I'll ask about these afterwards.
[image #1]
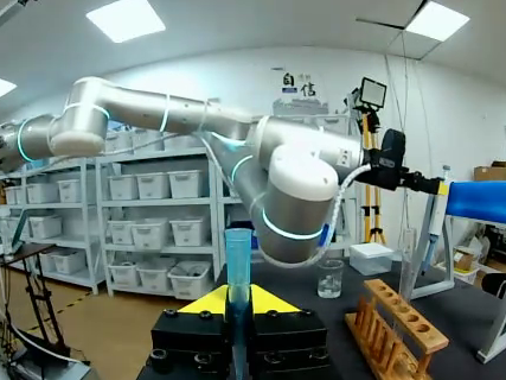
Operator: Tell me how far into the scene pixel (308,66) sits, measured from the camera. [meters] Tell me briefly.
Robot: Depth: 2.52 metres.
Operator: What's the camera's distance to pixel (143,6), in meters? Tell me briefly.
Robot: It's 1.56 metres away.
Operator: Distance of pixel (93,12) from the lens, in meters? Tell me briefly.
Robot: Roughly 1.42 metres.
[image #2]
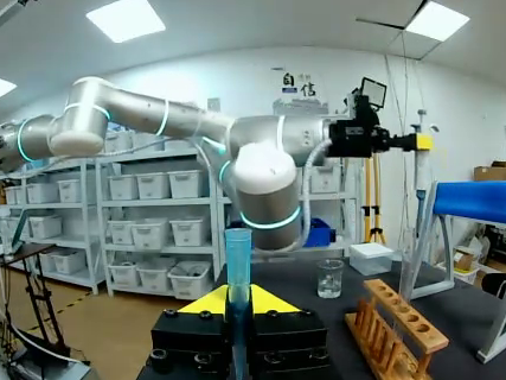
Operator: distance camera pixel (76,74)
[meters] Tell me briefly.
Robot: It's about 2.46 metres away.
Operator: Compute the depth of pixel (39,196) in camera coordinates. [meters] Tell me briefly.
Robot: 2.11 metres.
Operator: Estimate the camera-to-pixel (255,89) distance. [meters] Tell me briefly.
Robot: The camera is 2.55 metres from pixel (255,89).
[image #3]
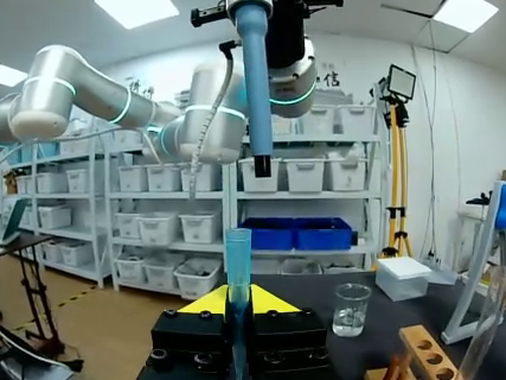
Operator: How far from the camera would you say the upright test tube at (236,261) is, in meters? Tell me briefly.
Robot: Depth: 0.10 metres.
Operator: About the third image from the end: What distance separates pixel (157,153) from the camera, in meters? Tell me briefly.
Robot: Approximately 2.07 metres.
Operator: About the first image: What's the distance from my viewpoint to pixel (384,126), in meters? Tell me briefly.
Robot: The camera is 2.48 metres from pixel (384,126).
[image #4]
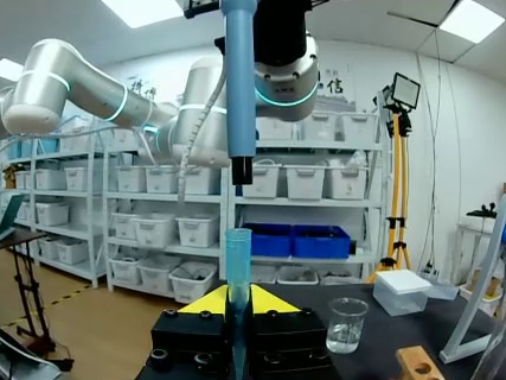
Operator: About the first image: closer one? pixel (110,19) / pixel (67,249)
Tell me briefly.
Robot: Pixel (110,19).
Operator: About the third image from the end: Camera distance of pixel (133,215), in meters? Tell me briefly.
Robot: Roughly 2.54 metres.
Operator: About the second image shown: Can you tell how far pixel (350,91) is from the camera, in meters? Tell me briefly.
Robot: That's 2.50 metres.
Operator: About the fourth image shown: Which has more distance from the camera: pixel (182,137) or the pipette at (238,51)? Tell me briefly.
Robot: It would be pixel (182,137).
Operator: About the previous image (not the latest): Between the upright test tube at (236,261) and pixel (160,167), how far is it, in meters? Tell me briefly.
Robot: Around 2.06 metres.
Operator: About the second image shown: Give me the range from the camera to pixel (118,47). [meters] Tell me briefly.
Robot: 2.15 metres, roughly.
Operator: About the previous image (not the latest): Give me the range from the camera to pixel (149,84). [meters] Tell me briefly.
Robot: Its depth is about 2.53 metres.
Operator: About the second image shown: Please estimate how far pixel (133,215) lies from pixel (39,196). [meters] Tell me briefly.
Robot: Best guess: 1.23 metres.
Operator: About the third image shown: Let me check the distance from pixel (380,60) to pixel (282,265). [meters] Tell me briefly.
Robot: Close to 2.33 metres.
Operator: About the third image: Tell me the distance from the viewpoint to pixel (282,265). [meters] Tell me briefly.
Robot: 2.06 metres, roughly.
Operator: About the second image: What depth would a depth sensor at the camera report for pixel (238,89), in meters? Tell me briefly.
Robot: It's about 2.56 metres away.
